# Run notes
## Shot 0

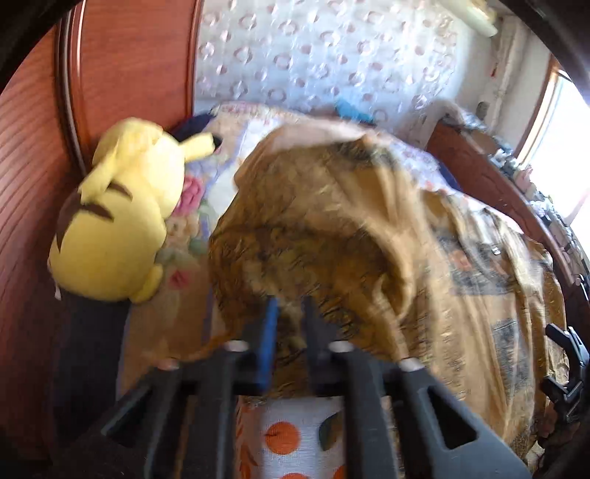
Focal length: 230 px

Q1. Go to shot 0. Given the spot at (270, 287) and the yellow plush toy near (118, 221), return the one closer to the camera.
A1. The spot at (270, 287)

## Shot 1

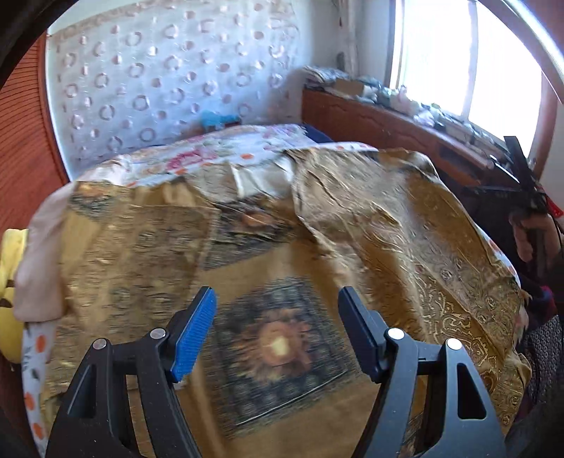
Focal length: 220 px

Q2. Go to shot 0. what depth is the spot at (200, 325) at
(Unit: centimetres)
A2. 31.2 cm

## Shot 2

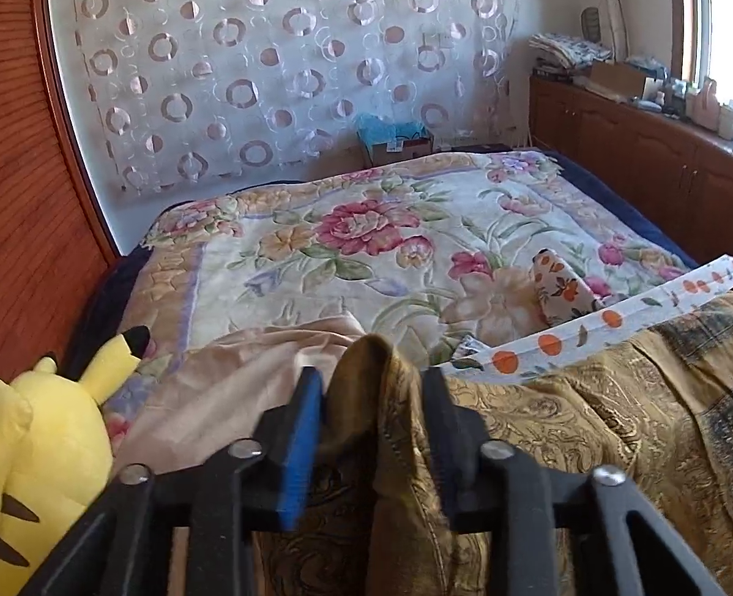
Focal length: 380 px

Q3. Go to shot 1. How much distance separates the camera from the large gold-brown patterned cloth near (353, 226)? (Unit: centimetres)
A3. 21.7 cm

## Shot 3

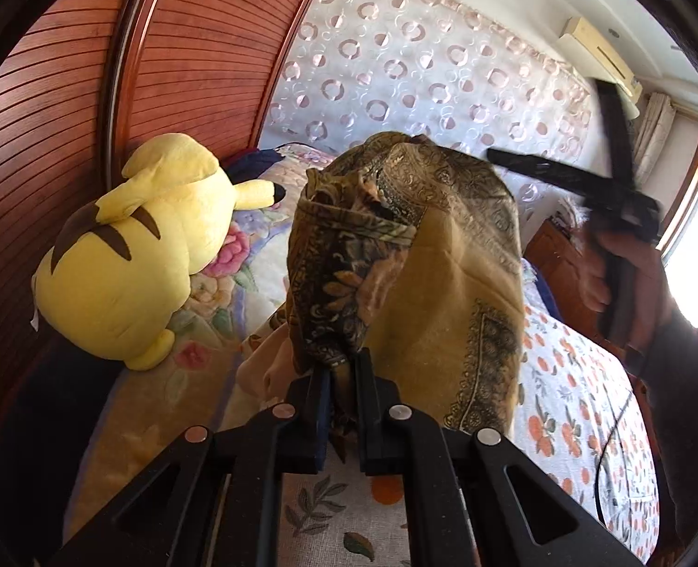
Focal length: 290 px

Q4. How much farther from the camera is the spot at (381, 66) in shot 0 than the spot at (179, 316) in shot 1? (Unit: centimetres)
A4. 121.5 cm

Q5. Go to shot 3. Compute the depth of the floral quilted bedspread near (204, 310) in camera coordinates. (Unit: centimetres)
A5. 39.8 cm

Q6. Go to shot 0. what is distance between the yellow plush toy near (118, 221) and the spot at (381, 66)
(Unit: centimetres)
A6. 204.7 cm

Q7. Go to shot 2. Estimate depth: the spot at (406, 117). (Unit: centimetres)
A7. 172.2 cm

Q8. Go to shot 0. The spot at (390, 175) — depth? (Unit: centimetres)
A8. 17.1 cm

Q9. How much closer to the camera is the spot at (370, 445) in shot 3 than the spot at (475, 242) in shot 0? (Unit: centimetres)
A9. 16.0 cm

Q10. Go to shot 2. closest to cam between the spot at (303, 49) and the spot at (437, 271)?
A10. The spot at (437, 271)

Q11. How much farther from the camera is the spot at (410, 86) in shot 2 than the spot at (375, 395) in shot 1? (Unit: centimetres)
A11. 153.0 cm

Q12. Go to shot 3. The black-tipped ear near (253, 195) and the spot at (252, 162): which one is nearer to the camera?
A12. The black-tipped ear near (253, 195)

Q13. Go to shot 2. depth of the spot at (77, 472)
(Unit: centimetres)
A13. 31.5 cm

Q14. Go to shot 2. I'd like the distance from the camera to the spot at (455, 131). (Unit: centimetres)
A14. 179.0 cm

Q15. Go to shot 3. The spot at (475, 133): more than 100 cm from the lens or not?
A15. Yes

